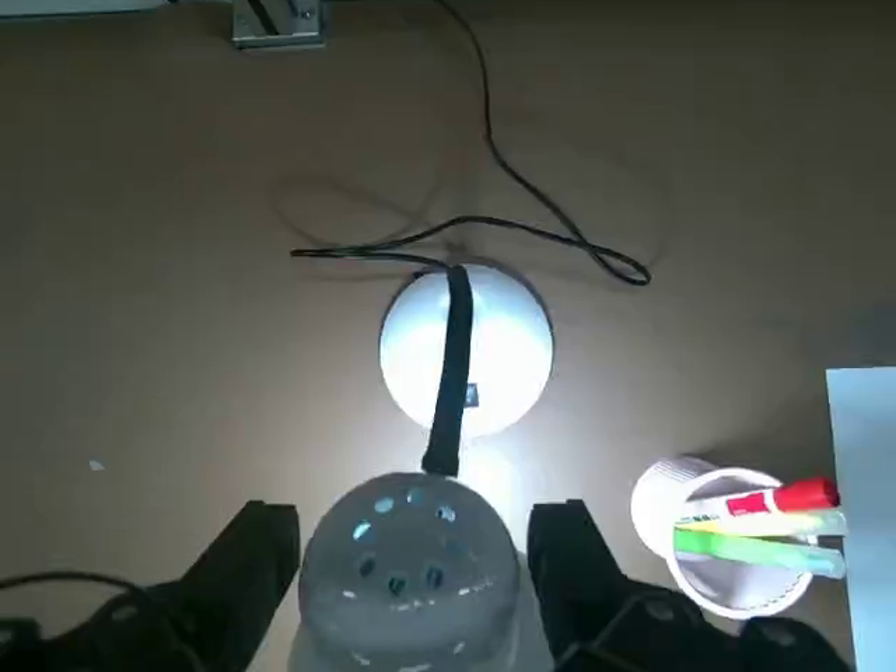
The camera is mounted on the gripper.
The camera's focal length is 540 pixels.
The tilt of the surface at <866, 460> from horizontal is 0 degrees.
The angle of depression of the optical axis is 82 degrees.
